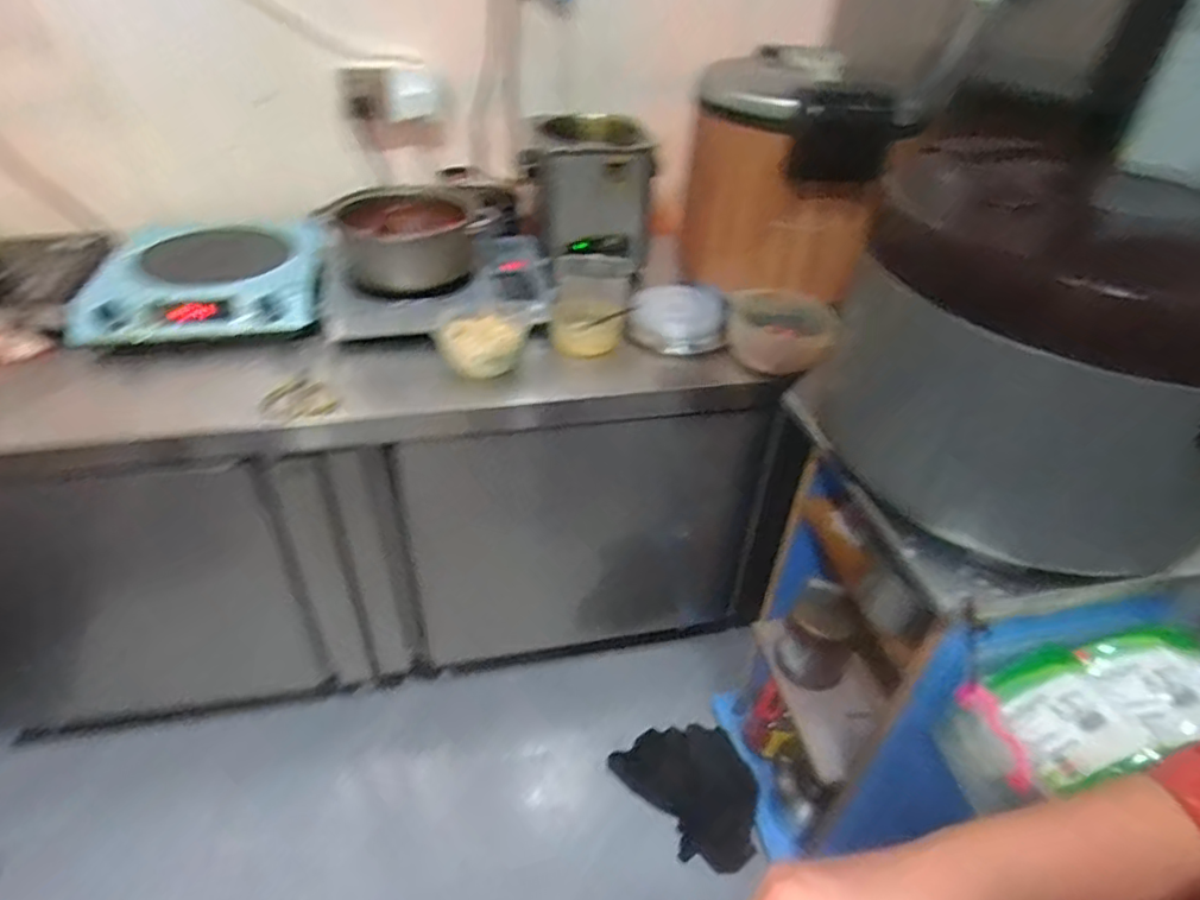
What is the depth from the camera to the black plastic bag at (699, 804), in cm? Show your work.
Edges: (645, 731), (747, 863)
True size across the view ~ 33.2 cm
Apparent size = sqrt((747 - 645)**2 + (863 - 731)**2) = 167 px
Focal length ~ 680 px
Distance = focal length * true size / apparent size = 680 * 33.2 / 167 = 135.2 cm
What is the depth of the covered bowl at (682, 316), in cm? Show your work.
Edges: (625, 322), (726, 321)
True size across the view ~ 17.9 cm
Apparent size = sqrt((726 - 625)**2 + (322 - 321)**2) = 101 px
Distance = focal length * true size / apparent size = 680 * 17.9 / 101 = 120.5 cm
